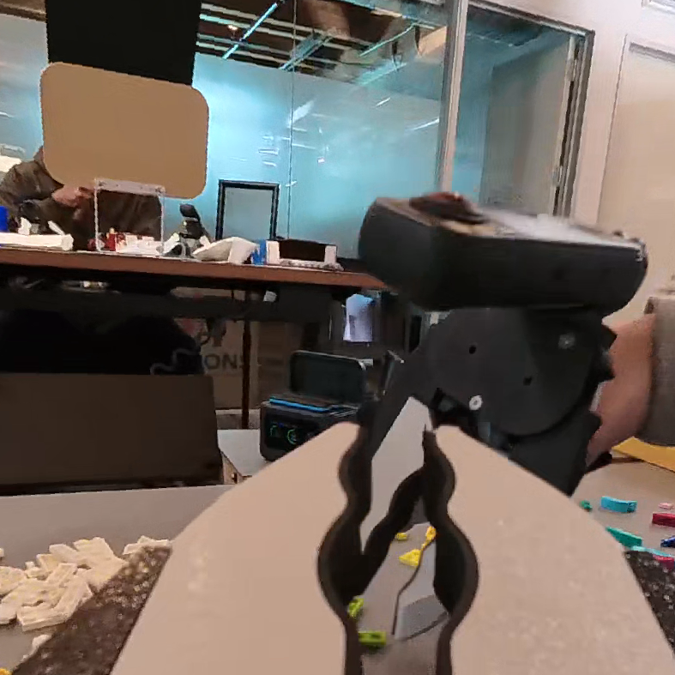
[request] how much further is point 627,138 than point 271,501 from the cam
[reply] Roughly 4.78 meters.
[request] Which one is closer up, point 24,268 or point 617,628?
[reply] Point 617,628.
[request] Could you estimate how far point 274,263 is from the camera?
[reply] Roughly 2.16 meters.
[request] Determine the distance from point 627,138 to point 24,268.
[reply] Roughly 4.29 meters.
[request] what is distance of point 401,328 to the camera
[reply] Roughly 2.25 meters.
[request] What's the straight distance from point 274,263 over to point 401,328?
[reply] Roughly 0.44 meters.
